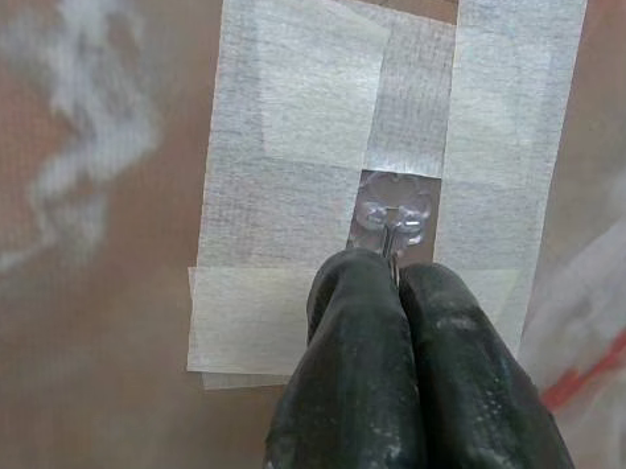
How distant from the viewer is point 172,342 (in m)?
0.130

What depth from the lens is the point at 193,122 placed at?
11.3cm

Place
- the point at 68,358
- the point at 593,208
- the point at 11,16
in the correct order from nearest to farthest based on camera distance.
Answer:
the point at 11,16 < the point at 68,358 < the point at 593,208

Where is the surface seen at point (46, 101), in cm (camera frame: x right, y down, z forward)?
(-5.0, -2.5, 10.5)

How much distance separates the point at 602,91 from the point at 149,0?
4.45 inches

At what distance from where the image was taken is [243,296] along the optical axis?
130 millimetres

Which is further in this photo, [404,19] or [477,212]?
[477,212]

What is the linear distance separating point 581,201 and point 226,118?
10.3 centimetres

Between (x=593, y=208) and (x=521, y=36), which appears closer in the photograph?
(x=521, y=36)

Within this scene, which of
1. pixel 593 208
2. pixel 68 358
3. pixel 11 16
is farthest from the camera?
pixel 593 208

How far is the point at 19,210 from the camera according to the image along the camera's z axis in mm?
111

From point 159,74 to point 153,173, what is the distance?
0.020m

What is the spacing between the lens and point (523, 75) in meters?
0.129

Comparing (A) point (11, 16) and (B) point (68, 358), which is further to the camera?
(B) point (68, 358)

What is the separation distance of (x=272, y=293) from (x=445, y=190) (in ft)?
0.166

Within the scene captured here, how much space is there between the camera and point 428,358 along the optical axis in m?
0.065

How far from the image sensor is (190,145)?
0.375ft

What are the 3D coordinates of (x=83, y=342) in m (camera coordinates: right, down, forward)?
(-0.052, 0.025, 0.124)

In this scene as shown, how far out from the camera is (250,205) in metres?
0.122

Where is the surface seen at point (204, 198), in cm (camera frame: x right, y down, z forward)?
(-2.4, -0.8, 11.9)

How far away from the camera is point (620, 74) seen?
0.138 m

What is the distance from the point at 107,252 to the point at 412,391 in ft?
0.268

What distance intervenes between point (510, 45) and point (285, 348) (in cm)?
9.3
